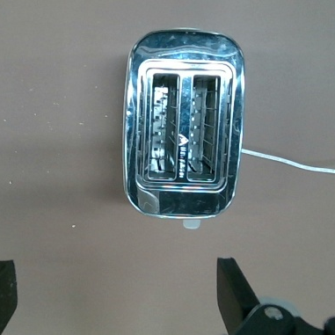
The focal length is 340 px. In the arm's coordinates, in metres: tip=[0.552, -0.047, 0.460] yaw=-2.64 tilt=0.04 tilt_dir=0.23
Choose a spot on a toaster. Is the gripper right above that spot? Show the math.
Toaster: at (184, 134)
Where the gripper would land: (137, 163)
Offset right in the picture ≈ 0.061 m
Offset up in the picture ≈ 0.037 m
Picture right, in the arm's axes = (cos(yaw), sin(yaw)) = (cos(-2.64), sin(-2.64)) = (-0.877, -0.481)
Picture up, in the arm's axes = (-sin(yaw), cos(yaw)) = (0.481, -0.877)
Move = offset right · picture right + offset up · picture up = 0.061 · (-0.877, -0.481) + 0.037 · (0.481, -0.877) = (-0.036, -0.062) m
Goal = tip + move = (0.552, -0.047) + (-0.036, -0.062) = (0.516, -0.109) m
Length of the move = √((-0.036)² + (-0.062)²) = 0.072 m
Lined up (within 0.02 m)? 0.072 ≥ 0.02, so no
